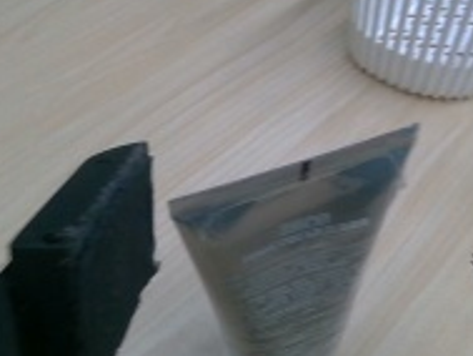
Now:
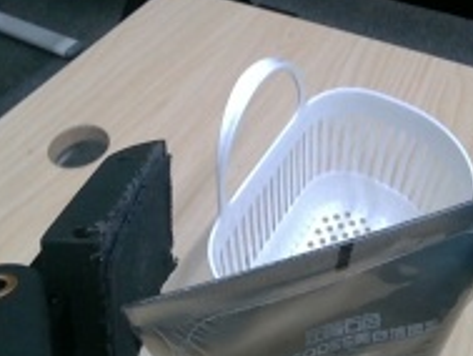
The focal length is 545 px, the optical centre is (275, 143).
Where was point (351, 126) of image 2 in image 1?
out of view
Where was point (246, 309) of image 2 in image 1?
on the gripper
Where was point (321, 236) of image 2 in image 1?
[439, 0]
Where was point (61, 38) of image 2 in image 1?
out of view
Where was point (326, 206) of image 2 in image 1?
out of view
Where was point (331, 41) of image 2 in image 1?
out of view
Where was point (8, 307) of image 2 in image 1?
on the gripper
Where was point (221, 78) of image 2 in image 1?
out of view
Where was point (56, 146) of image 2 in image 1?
out of view
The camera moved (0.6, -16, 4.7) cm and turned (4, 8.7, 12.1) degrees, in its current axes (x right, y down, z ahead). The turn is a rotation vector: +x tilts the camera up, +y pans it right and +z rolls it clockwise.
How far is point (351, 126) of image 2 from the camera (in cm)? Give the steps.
Match in image 1: out of view, so can't triangulate
Depth ≈ 35.2 cm
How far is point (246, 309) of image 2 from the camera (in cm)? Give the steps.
Match in image 1: it moves with the camera, so can't triangulate
Depth ≈ 7.0 cm
